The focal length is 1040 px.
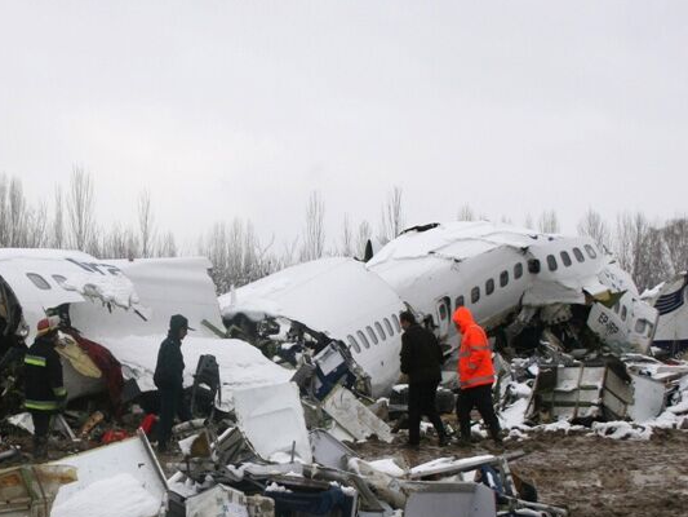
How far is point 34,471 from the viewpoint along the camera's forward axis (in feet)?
21.4

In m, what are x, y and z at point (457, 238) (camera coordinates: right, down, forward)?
(2.09, -0.35, 20.13)

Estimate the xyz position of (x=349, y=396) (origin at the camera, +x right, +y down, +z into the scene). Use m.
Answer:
(0.06, 1.80, 13.62)

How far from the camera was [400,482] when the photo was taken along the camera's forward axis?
803cm

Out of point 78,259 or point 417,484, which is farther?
point 78,259

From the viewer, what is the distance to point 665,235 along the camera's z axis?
171ft

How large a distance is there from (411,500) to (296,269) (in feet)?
35.0

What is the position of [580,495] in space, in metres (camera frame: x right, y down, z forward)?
(2.18, 2.22, 9.97)

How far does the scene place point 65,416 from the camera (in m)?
12.7

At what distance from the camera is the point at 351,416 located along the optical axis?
44.4ft

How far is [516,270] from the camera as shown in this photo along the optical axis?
20306 mm

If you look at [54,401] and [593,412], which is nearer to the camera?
[54,401]

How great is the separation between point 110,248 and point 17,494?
39.5m

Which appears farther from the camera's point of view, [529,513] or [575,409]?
[575,409]

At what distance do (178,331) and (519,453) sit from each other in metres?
4.19

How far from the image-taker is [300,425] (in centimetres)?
1158

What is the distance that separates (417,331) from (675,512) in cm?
435

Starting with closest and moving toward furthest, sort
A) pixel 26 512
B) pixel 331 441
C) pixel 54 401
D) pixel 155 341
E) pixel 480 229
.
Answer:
pixel 26 512 → pixel 331 441 → pixel 54 401 → pixel 155 341 → pixel 480 229

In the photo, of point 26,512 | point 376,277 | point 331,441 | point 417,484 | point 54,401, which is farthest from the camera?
point 376,277

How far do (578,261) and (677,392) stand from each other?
480 cm

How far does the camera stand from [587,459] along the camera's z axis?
1238 centimetres

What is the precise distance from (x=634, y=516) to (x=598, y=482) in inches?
69.6

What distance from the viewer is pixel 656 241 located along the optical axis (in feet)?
167
